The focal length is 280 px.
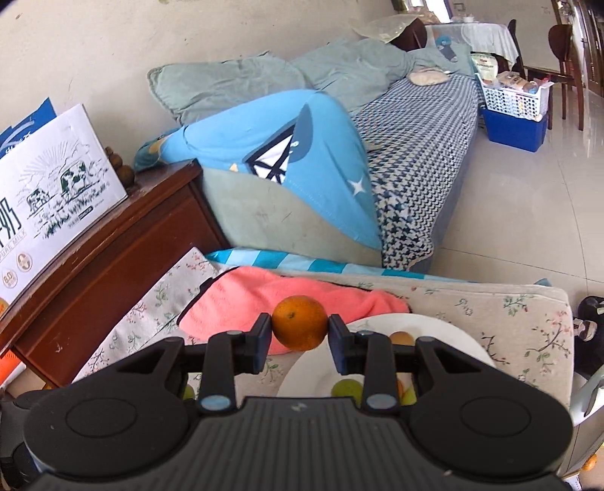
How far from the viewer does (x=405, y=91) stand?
1.078m

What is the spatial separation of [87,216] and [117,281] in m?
0.125

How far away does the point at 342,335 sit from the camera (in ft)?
0.338

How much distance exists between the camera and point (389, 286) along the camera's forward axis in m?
0.329

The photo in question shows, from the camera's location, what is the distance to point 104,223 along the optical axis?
1.184 ft

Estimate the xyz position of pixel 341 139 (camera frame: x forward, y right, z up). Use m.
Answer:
(0.299, 0.050, 0.131)

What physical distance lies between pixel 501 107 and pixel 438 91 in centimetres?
49.9

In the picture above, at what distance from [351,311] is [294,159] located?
0.192 meters

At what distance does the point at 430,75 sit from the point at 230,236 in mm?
1296

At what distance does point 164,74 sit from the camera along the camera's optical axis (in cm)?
62.6

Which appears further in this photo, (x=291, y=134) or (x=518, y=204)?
(x=518, y=204)

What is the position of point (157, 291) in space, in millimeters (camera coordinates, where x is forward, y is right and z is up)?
(430, -236, -62)

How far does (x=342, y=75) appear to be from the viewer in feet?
3.180

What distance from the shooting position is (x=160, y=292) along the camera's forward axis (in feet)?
1.409

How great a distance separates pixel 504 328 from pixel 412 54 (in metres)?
1.751

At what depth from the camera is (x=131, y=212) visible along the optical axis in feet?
1.267

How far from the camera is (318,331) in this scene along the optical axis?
135mm

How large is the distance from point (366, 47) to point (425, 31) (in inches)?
23.03

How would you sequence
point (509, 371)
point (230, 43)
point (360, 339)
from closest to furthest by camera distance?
point (360, 339)
point (509, 371)
point (230, 43)

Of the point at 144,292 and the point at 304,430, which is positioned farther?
the point at 144,292

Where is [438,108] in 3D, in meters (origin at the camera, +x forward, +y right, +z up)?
(0.767, 0.472, 0.488)

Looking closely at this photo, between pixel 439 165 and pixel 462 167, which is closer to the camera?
pixel 439 165

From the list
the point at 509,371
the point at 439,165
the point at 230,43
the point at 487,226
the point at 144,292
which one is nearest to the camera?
the point at 509,371
